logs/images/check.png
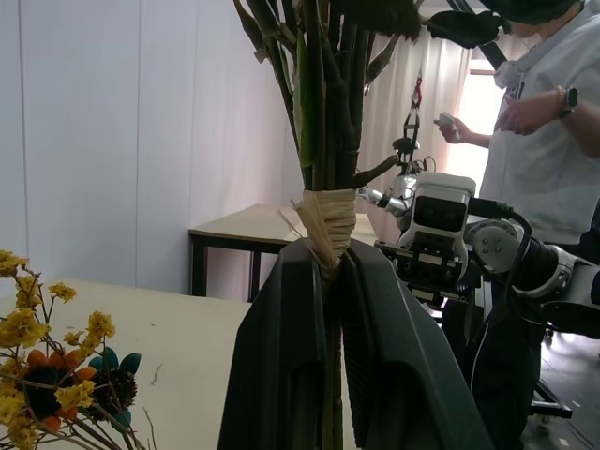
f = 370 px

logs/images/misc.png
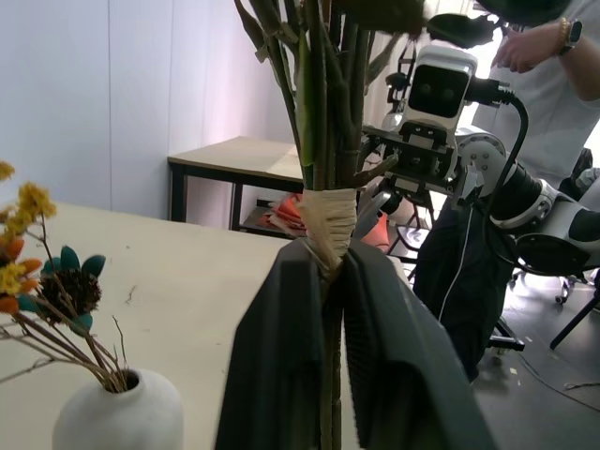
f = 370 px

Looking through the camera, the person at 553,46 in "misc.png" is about 34.1 inches away.
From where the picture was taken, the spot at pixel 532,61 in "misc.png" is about 34.7 inches away.
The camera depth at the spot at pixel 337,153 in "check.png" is 3.6 inches.
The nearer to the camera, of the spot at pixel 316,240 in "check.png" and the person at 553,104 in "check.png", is the spot at pixel 316,240 in "check.png".
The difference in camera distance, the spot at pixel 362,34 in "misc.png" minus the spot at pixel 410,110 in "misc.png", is -7.8 inches.
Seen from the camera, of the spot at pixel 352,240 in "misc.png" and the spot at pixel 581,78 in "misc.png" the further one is the spot at pixel 581,78 in "misc.png".
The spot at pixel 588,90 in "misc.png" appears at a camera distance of 35.5 inches.
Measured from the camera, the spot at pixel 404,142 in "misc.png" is 11.2 inches away.
